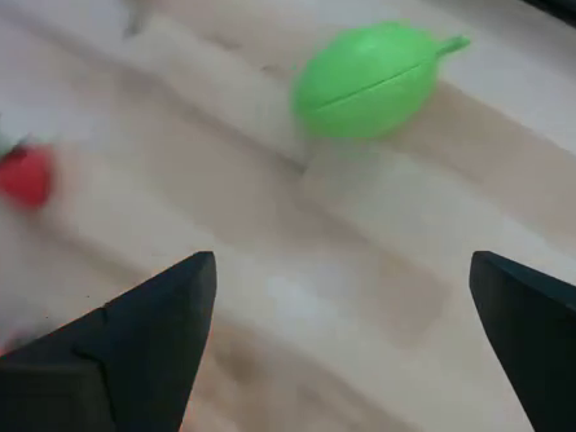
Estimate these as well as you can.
Tell me the actual length of the green fruit. I need it in centimetres. Number only. Answer: 6.8
Does the green fruit have a width larger than 2 cm? Answer: yes
How far does the green fruit lie from the point of view of this shot (centimetres)? Number only. Answer: 18.0
